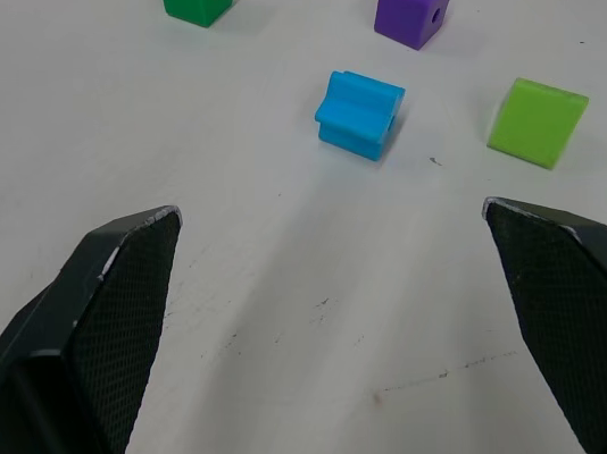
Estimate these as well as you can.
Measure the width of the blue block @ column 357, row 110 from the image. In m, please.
roughly 0.031 metres
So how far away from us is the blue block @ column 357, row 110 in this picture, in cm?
roughly 19.0 centimetres
